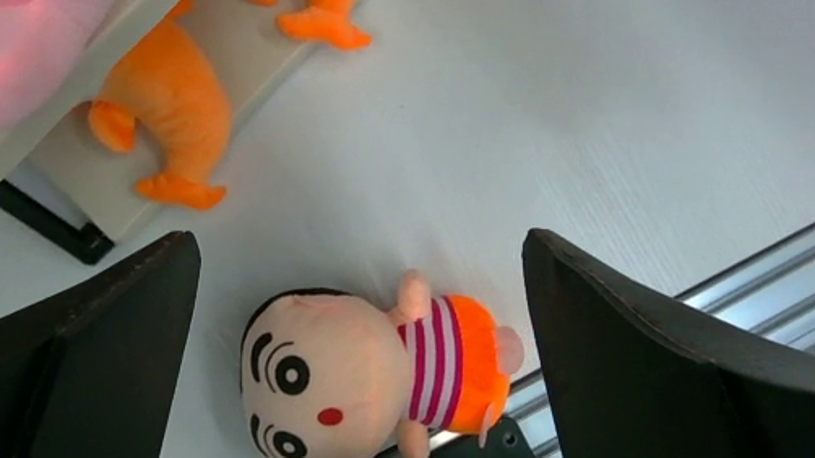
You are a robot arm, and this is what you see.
Compared to the orange fish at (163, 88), does the doll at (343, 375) lie to the left or the right in this wrist-camera image? Right.
With the orange fish as the reference, is the doll down or up on screen? Down.
Suppose the gripper extends 30 centimeters forward. Do the fingertips end up beyond the point level with the orange fish? (yes/no) Yes.
